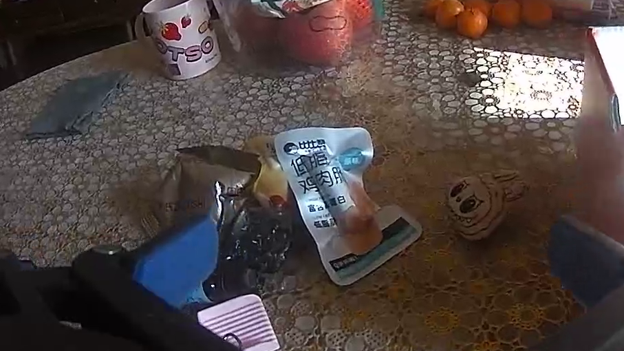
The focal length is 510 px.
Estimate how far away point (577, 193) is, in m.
0.345
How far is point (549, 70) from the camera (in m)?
0.493
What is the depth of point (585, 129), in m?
0.329
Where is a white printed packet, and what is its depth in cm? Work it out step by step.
Position in the image: (355, 233)
Opposite edges: (306, 128), (381, 263)
Apparent size = sqrt((381 - 306)^2 + (263 - 128)^2) = 154 px
Physical size: about 10.7 cm
Distance from the camera = focal length * physical size / apparent size = 510 * 10.7 / 154 = 35.4 cm
